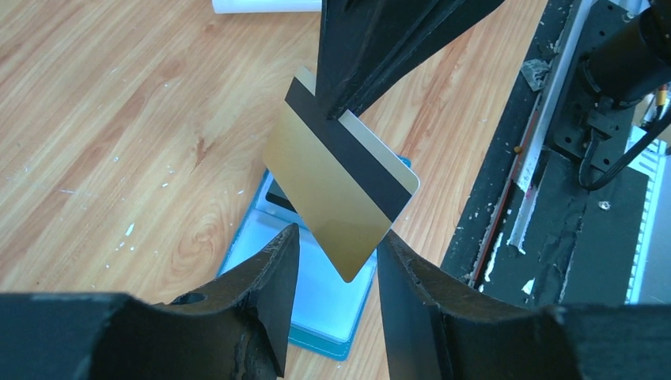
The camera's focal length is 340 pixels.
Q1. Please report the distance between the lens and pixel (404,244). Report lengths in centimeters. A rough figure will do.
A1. In this image, the depth of pixel (404,244) is roughly 12cm.

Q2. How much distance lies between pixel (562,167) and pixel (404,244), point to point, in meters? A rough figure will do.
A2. The distance of pixel (562,167) from pixel (404,244) is about 0.26m.

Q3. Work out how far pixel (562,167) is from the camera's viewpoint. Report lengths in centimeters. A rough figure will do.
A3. Pixel (562,167) lies at roughly 31cm from the camera.

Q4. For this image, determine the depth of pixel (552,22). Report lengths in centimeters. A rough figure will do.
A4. The range from the camera to pixel (552,22) is 37cm.

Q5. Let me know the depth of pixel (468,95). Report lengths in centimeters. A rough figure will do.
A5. Looking through the camera, pixel (468,95) is about 31cm away.

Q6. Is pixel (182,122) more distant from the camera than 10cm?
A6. Yes

